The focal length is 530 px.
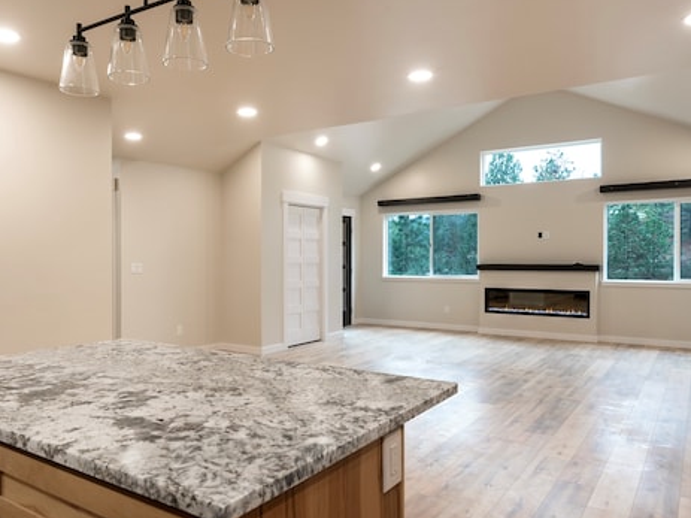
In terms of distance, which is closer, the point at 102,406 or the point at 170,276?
the point at 102,406

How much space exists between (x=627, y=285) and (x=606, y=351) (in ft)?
3.87

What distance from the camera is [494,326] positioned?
8.79 meters

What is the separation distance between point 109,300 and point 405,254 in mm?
6814

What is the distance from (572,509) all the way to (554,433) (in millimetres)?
1213

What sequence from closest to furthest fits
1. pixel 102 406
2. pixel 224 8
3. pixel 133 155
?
pixel 102 406
pixel 224 8
pixel 133 155

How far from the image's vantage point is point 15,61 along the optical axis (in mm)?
2970

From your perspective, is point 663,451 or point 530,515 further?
point 663,451

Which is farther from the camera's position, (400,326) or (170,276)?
(400,326)

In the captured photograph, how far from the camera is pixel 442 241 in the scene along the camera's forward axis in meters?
9.56

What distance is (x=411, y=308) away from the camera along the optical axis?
9717 mm

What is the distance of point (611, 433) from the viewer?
394 centimetres

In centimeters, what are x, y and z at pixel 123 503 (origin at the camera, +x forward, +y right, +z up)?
(88, -38, -42)

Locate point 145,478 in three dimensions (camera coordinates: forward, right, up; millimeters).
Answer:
(840, -325, -356)

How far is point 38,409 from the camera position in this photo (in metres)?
1.19

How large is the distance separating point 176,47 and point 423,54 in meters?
2.09

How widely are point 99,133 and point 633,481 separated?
4002 millimetres

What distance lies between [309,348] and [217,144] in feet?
9.48

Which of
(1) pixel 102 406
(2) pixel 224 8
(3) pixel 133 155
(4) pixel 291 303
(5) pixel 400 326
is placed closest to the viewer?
(1) pixel 102 406

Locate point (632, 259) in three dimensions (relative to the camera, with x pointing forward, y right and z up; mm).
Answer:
(8055, 4092, 2)

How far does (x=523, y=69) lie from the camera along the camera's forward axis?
353 centimetres

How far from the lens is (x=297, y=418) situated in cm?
116

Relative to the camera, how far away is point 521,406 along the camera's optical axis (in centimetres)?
459
